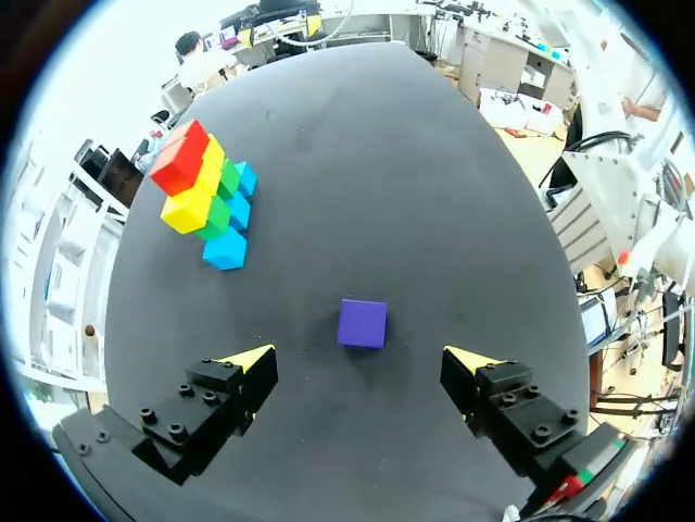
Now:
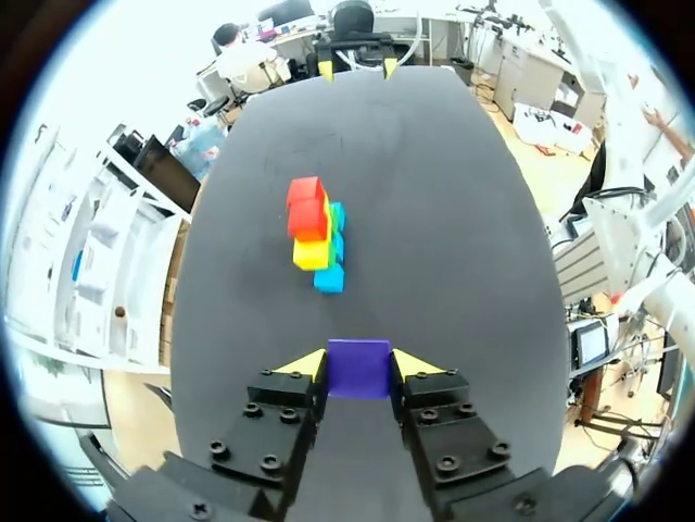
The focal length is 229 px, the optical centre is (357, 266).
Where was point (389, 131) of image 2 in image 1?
[320, 94]
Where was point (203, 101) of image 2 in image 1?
[166, 113]
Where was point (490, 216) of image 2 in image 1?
[443, 157]
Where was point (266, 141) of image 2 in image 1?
hidden
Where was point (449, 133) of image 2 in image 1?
[389, 87]
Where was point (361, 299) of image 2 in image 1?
[264, 275]
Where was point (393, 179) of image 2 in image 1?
[317, 134]
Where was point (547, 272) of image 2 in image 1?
[535, 220]
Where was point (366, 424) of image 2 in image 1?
[286, 452]
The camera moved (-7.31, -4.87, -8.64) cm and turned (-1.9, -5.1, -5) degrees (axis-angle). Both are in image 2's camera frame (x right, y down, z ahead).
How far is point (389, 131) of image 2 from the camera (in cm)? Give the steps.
Same point in image 1: (320, 94)
Lens distortion: too large to triangulate
Estimated depth ≈ 39.5 cm
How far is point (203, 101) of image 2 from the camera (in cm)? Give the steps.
Same point in image 1: (166, 113)
Lens distortion: too large to triangulate
Estimated depth ≈ 129.9 cm
